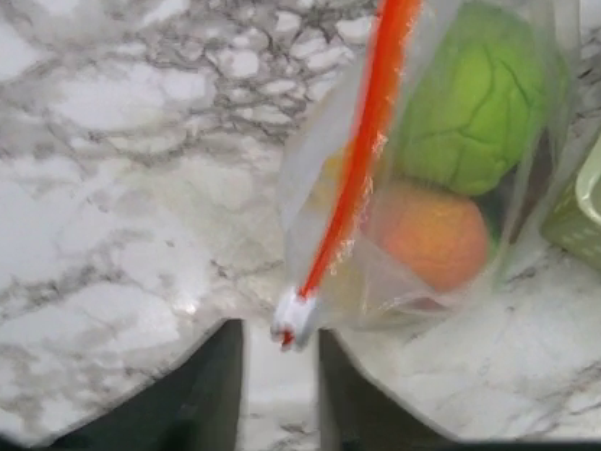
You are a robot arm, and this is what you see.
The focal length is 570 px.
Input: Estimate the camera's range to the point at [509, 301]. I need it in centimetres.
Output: 37.4
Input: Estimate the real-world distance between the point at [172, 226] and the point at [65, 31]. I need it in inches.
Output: 6.7
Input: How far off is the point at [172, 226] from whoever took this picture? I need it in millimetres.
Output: 393
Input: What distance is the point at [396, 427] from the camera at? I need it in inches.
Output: 3.1
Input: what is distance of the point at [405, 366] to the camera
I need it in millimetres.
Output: 367
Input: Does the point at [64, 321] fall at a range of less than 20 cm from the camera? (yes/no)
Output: no
